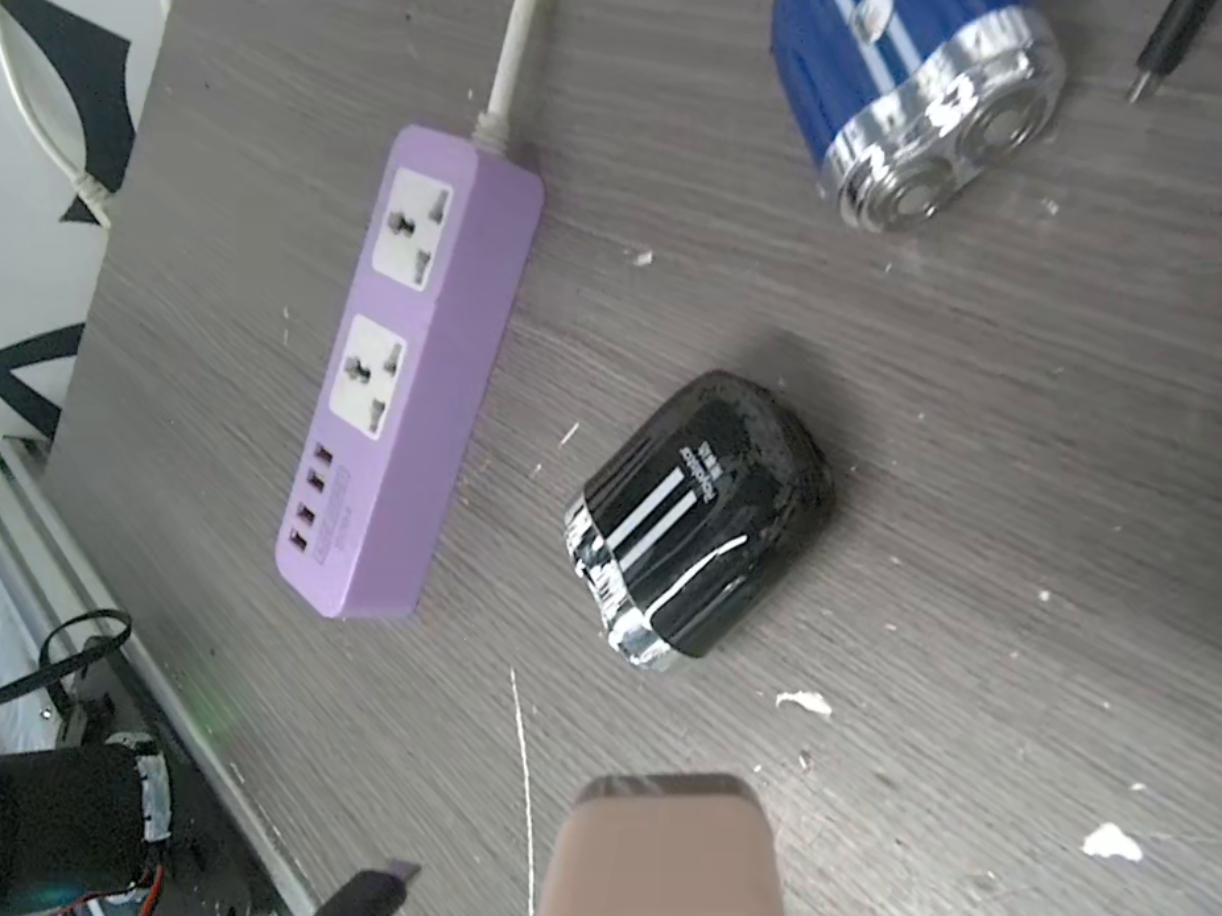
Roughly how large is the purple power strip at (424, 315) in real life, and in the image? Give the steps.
True span: about 15.4 cm
Opposite edges: (335, 617), (476, 145)
Span in the image = sqrt((476 - 335)^2 + (617 - 145)^2) = 493 px
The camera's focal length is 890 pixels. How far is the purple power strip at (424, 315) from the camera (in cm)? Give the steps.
Depth = focal length * true span / span in the image = 890 * 15.4 / 493 = 27.8 cm
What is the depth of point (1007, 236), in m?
0.211
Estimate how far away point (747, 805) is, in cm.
10.0
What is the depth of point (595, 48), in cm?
29.7
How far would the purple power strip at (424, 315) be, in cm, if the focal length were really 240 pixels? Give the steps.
Depth = focal length * true span / span in the image = 240 * 15.4 / 493 = 7.5 cm
